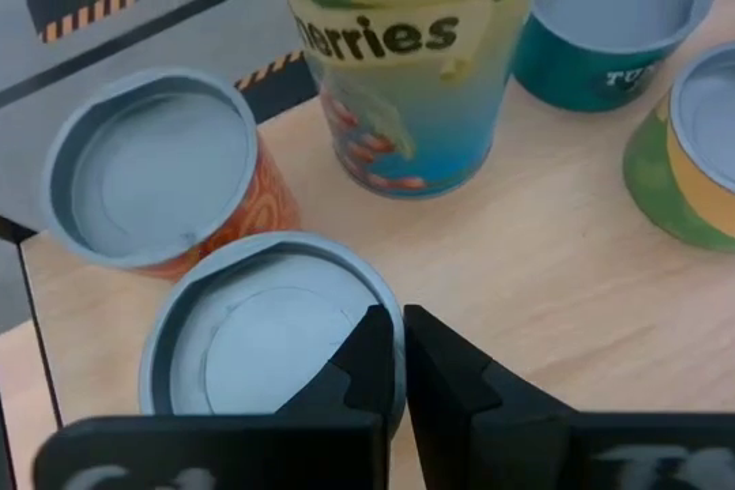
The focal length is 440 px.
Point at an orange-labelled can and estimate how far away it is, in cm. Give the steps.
Position in the image: (161, 172)
Endpoints: (79, 254), (220, 77)
Size in the image = sqrt((220 - 79)**2 + (254 - 77)**2) = 226 px
True size ~ 6.3 cm
Distance from the camera = focal length * true size / size in the image = 440 * 6.3 / 226 = 12.3 cm
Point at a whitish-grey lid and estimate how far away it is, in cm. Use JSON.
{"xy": [267, 346], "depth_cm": 11.0}
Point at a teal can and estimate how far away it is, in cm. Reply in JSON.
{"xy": [603, 49], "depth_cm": 14.8}
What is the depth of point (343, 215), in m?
0.17
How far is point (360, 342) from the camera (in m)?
0.08
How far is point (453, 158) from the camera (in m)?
0.15
